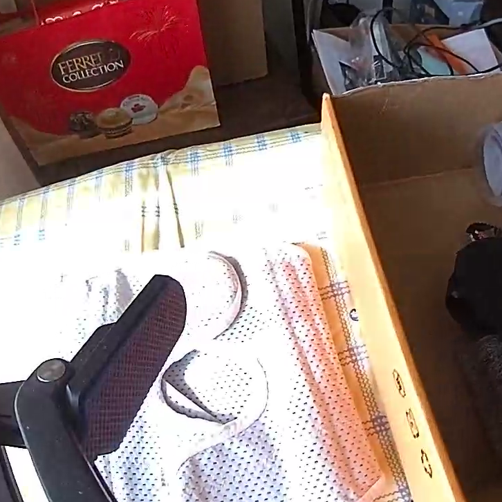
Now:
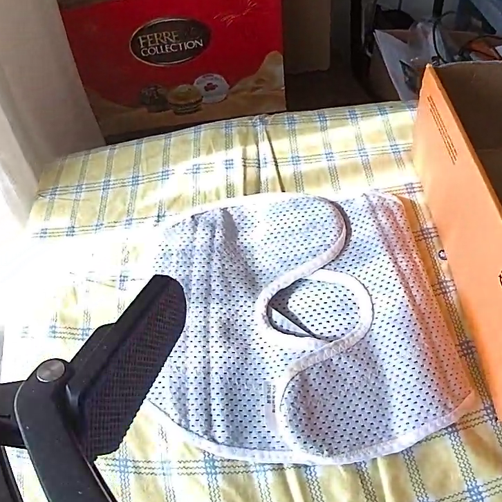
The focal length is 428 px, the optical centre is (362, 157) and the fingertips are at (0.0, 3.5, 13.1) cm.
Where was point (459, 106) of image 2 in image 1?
[357, 148]
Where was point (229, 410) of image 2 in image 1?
[129, 489]
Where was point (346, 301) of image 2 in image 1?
[242, 376]
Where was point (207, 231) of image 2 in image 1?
[100, 298]
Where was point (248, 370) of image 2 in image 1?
[145, 449]
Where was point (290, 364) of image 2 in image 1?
[181, 446]
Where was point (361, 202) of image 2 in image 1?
[259, 258]
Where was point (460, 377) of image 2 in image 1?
[367, 462]
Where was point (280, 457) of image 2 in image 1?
out of view
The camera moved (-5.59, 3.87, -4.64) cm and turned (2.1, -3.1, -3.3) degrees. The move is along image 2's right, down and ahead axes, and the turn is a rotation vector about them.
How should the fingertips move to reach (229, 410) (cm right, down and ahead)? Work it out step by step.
Match in image 1: (129, 489)
Lens distortion: too large to triangulate
Depth ≈ 20.3 cm
Right of the camera ≈ -7.5 cm
Down from the camera ≈ 14.3 cm
Offset = (right, down, depth) − fingertips = (-7.5, 14.3, 20.3) − (0.0, 3.5, 13.1) = (-7.5, 10.8, 7.2) cm
Is that point where the fingertips would close? no
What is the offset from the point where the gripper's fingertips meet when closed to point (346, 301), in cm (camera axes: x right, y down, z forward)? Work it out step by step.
Match in image 1: (242, 376)
Lens distortion: too large to triangulate
Depth ≈ 26.5 cm
Right of the camera ≈ -1.0 cm
Down from the camera ≈ 9.3 cm
Offset = (right, down, depth) − fingertips = (-1.0, 9.3, 26.5) − (0.0, 3.5, 13.1) = (-1.0, 5.8, 13.4) cm
Is that point where the fingertips would close? no
